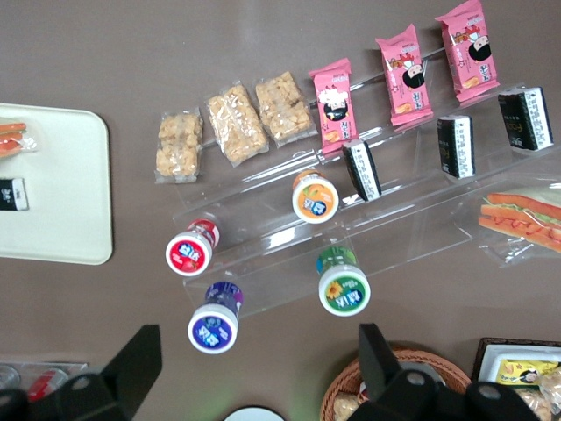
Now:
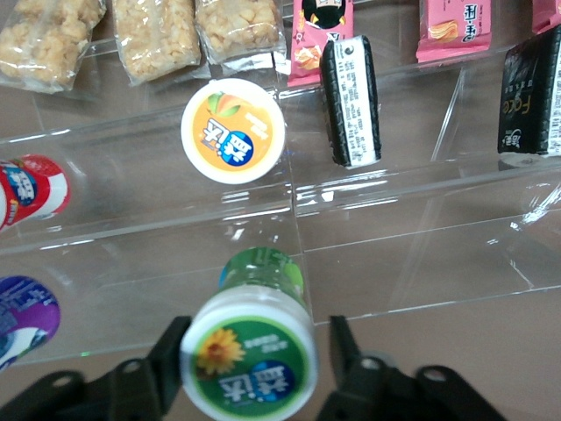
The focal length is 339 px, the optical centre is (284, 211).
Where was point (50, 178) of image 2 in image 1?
[213, 230]
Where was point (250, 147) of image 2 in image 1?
[324, 206]
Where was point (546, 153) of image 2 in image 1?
[459, 177]
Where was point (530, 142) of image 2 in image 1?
[452, 171]
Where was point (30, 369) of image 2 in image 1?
hidden
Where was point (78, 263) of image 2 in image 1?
[246, 270]
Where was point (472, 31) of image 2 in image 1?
[418, 106]
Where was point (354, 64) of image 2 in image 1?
[362, 155]
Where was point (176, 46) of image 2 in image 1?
[257, 142]
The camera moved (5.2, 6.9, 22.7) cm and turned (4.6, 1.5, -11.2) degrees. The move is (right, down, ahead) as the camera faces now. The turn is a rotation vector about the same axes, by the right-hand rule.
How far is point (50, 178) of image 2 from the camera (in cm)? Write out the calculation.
Match in image 1: (213, 230)
Lens distortion: small
Corrected for the turn = (213, 230) rotated by (-4.6, -1.5, 11.2) degrees = (198, 242)
Parallax in x = 198 - 50 = 148 px
Pixels from centre = 198 - 284 = -86 px
Depth = (focal length × move right - pixels from centre × move ahead) / parallax = (339 × 5.2 - (-86) × 22.7) / 148 = (1762.8 - (-1952.2)) / 148 = 3715 / 148 = 25.1 cm
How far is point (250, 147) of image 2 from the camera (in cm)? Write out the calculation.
Match in image 1: (324, 206)
Lens distortion: small
Corrected for the turn = (324, 206) rotated by (-4.6, -1.5, 11.2) degrees = (313, 240)
Parallax in y = 240 - 147 = 93 px
Pixels from centre = 240 - 211 = 29 px
Depth = (focal length × move down - pixels from centre × move ahead) / parallax = (339 × 6.9 - 29 × 22.7) / 93 = (2339.1 - 658.3) / 93 = 1680.8 / 93 = 18.1 cm
